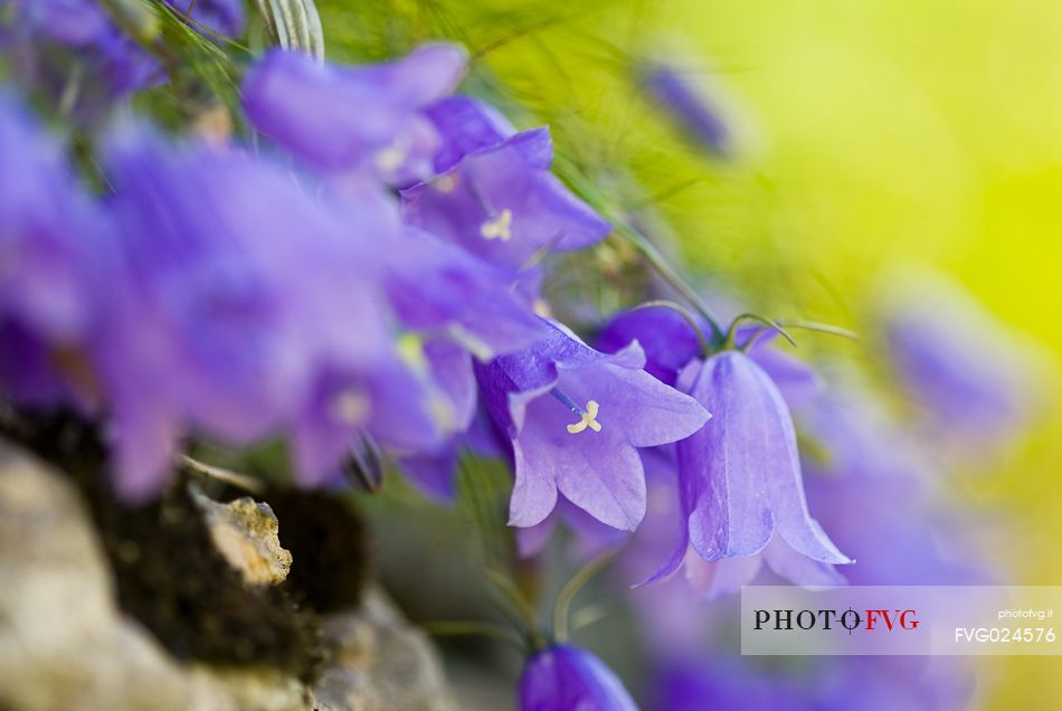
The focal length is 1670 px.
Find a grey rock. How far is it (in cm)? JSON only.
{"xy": [247, 538], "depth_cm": 12.4}
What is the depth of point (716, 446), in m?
0.139
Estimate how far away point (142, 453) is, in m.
0.099
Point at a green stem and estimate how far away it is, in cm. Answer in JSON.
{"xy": [669, 274], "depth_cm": 15.1}
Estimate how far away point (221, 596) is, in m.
0.115
